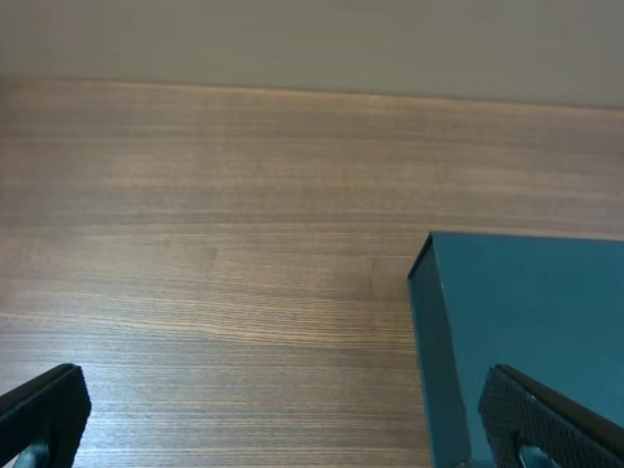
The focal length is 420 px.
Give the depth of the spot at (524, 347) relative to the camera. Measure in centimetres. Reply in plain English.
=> Relative to the camera, the spot at (524, 347) sits at a depth of 31.6 cm.
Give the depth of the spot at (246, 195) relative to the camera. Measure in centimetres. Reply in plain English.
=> Relative to the camera, the spot at (246, 195) sits at a depth of 48.9 cm.
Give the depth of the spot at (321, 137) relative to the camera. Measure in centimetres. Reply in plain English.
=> Relative to the camera, the spot at (321, 137) sits at a depth of 55.6 cm.
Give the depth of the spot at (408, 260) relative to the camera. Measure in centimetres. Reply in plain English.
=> Relative to the camera, the spot at (408, 260) sits at a depth of 45.2 cm.
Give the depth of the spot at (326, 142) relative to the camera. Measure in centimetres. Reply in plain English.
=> Relative to the camera, the spot at (326, 142) sits at a depth of 55.0 cm.
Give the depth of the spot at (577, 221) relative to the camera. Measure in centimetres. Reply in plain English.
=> Relative to the camera, the spot at (577, 221) sits at a depth of 50.0 cm.
